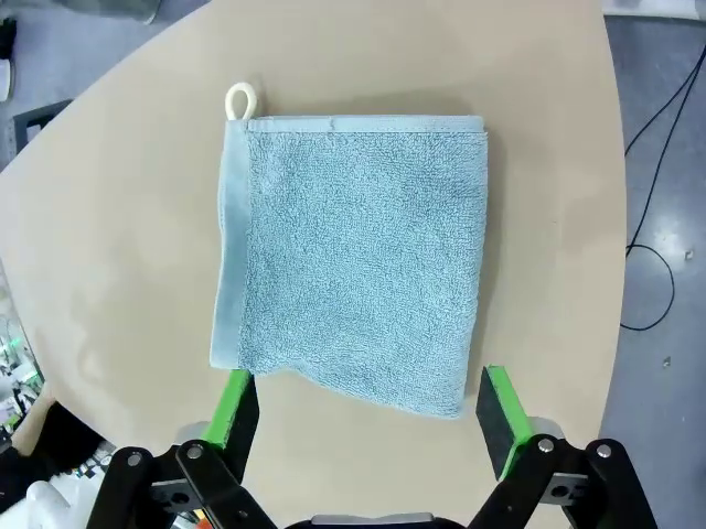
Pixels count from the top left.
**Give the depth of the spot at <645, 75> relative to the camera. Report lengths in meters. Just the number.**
0.708

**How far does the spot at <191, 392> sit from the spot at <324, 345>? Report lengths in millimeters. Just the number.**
258

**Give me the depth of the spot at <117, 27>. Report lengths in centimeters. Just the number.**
152.7

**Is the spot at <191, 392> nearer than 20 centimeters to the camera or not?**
No.

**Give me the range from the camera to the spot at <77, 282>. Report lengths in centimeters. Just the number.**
48.4

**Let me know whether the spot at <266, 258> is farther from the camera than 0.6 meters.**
No.

